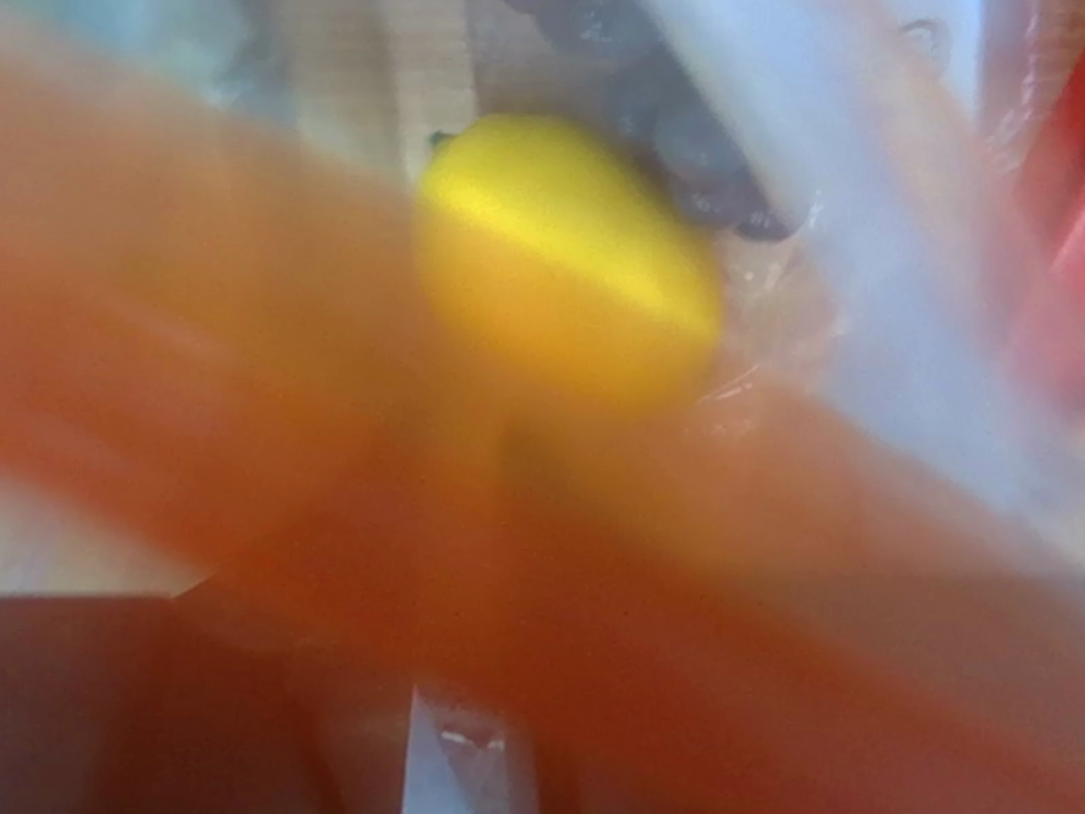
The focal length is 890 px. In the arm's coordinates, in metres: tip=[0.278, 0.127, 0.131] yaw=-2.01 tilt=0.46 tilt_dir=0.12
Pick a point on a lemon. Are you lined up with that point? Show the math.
Lemon: at (568, 276)
Going straight down, the gripper lands at: (548, 232)
Error right in the picture ≈ 0.006 m
Error up in the picture ≈ -0.011 m
Picture right, in the arm's axes = (cos(yaw), sin(yaw)) = (cos(-2.01), sin(-2.01)) = (-0.425, -0.905)
Picture up, in the arm's axes = (-sin(yaw), cos(yaw)) = (0.905, -0.425)
Move = error right * picture right + error up * picture up = 0.006 * (-0.425, -0.905) + (-0.011) * (0.905, -0.425) = (-0.013, -0.001) m
Target = tip + move = (0.278, 0.127) + (-0.013, -0.001) = (0.265, 0.126) m
Distance to move = sqrt((-0.013)^2 + (-0.001)^2) = 0.013 m
Lined up (within 0.02 m)? 0.013 < 0.02, so yes
